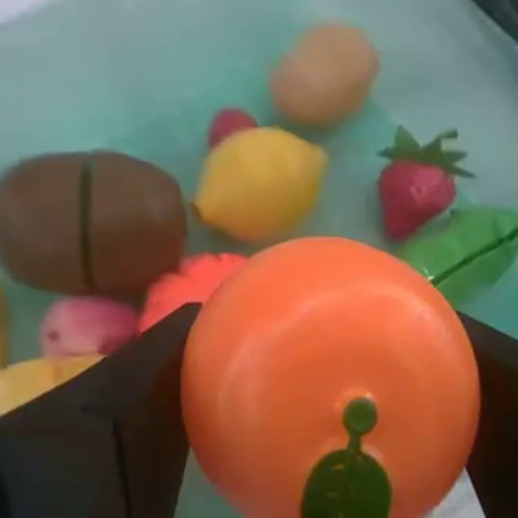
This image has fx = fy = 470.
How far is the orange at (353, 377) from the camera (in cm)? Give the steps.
Real size ≈ 4.8 cm
Edge pixels: (182, 377), (478, 377)
Size in the image = 478 − 182 = 296 px
Depth = focal length × real size ÷ size in the image = 470 × 4.8 ÷ 296 = 7.6 cm
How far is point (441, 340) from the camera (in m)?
0.07
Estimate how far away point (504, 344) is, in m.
0.08
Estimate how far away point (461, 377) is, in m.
0.07
